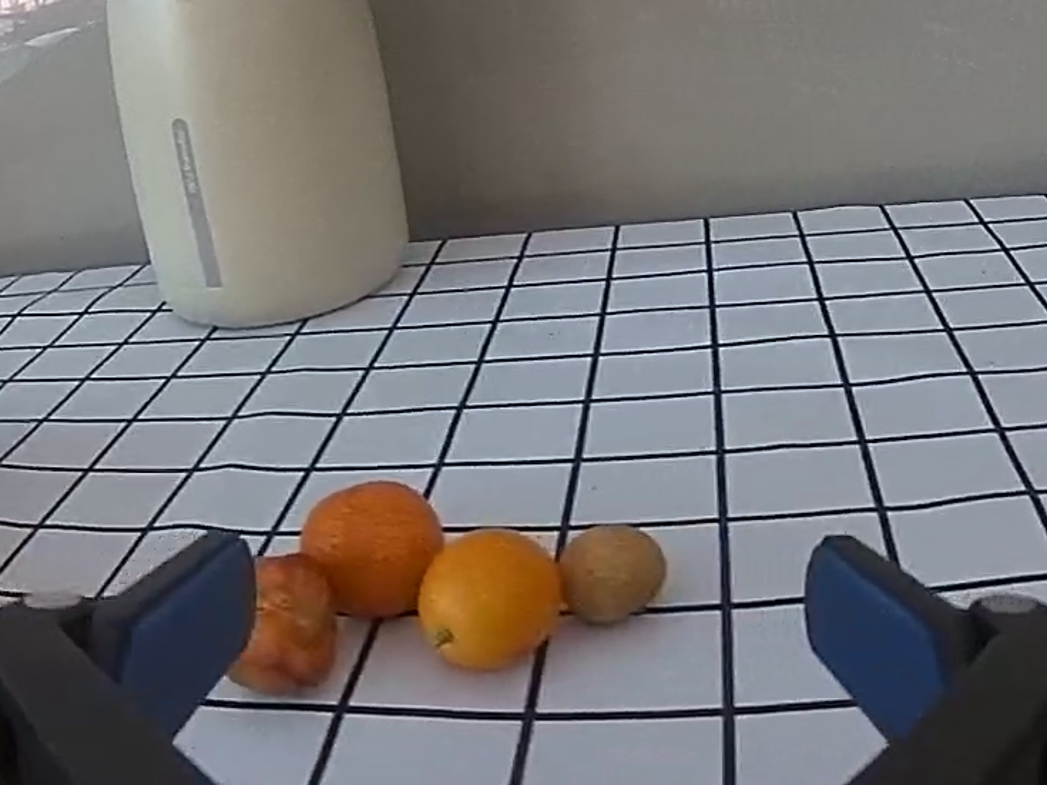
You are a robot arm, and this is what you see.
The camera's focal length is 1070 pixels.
1. Is the orange @ (492, 587) positioned on the right or on the left of the cream thermos jug, as seen in the image?
Right
2. When the brown fruit @ (294, 620) is moved to the orange @ (492, 587), does it go right or left in the photo?
Right
3. Hey, can you tell me whether the orange @ (492, 587) is closer to the camera or farther from it than the cream thermos jug?
Closer
4. With the gripper fingers opening to 2 centimeters, is the orange @ (492, 587) too wide to fit between them?
Yes
5. Does sliding the cream thermos jug across to the brown fruit @ (294, 620) bring it closer to the camera or take it farther from the camera?
Closer
6. As seen in the frame, should the orange @ (492, 587) be carried up or down to reach the cream thermos jug?
Up
7. If someone slid the cream thermos jug over to the brown fruit @ (294, 620), would it travel up or down in the frame?
Down
